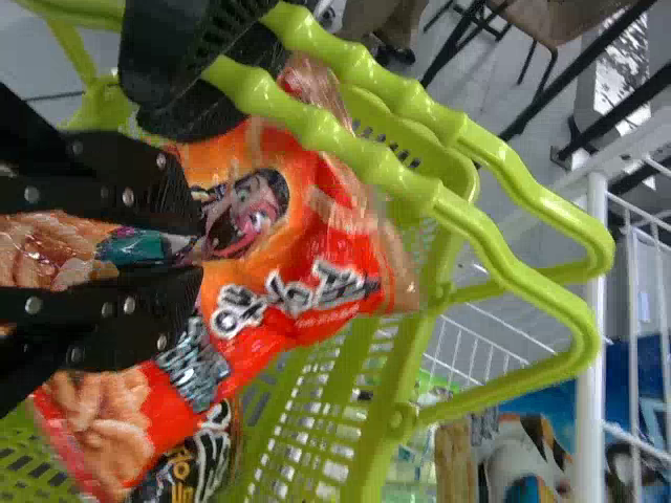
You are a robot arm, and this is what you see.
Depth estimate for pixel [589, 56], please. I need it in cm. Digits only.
104.1

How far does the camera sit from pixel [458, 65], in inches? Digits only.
79.9

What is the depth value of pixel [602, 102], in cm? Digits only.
225.7

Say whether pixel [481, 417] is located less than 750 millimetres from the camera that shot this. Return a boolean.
True

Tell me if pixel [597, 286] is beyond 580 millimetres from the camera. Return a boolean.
False

